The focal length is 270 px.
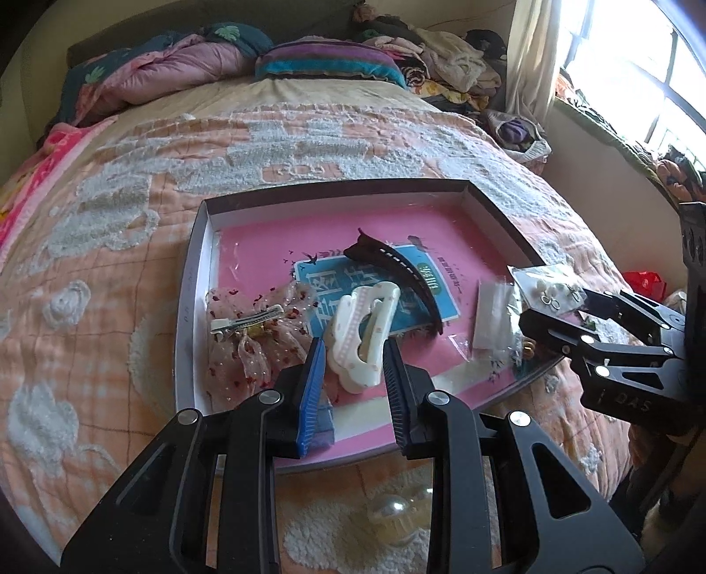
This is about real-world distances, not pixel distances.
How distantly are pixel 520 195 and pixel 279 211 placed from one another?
387mm

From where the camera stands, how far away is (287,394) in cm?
8.2

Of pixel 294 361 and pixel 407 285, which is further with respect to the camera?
pixel 407 285

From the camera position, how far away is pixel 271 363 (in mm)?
144

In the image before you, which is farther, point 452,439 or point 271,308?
point 271,308

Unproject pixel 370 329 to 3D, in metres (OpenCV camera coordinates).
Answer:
(0.011, 0.030, 0.165)

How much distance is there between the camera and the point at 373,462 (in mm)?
140

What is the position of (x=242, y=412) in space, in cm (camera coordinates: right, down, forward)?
(-3.2, 3.8, 6.8)

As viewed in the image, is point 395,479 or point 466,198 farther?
point 466,198

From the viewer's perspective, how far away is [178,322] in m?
0.141

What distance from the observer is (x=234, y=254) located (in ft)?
0.746

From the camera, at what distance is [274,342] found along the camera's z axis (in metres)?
0.152

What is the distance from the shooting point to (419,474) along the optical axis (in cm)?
13.8

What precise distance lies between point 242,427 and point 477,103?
191.5 centimetres

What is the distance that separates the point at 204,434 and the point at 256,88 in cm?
96.6

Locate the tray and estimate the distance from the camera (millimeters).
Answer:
(201, 247), 204 millimeters

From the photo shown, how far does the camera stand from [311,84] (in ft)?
2.463

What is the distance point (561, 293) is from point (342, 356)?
15.4cm
